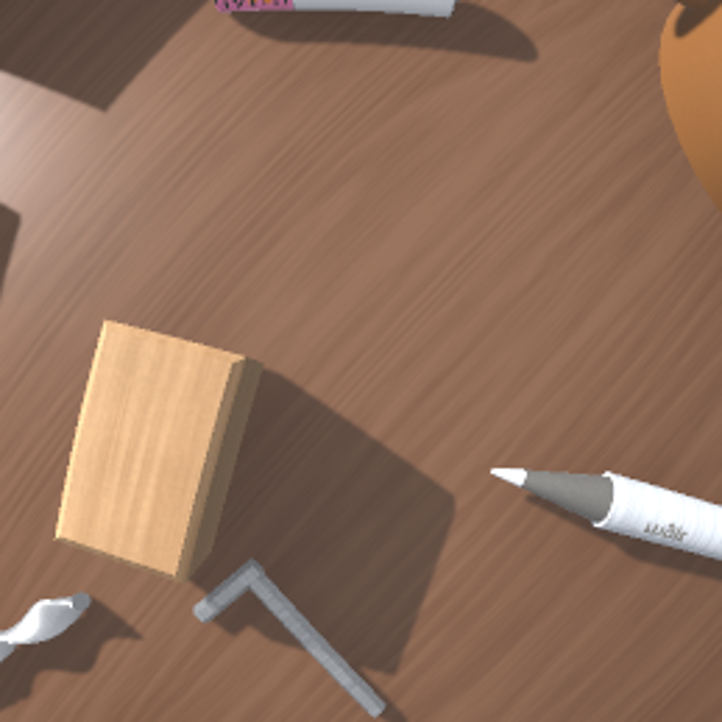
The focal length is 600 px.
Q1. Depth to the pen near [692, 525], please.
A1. 0.094 metres

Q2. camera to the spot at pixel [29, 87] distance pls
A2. 0.105 metres

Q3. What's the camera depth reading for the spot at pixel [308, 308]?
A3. 0.104 metres

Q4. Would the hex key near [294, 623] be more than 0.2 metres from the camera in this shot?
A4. No

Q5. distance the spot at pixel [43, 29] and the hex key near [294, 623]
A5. 0.135 metres

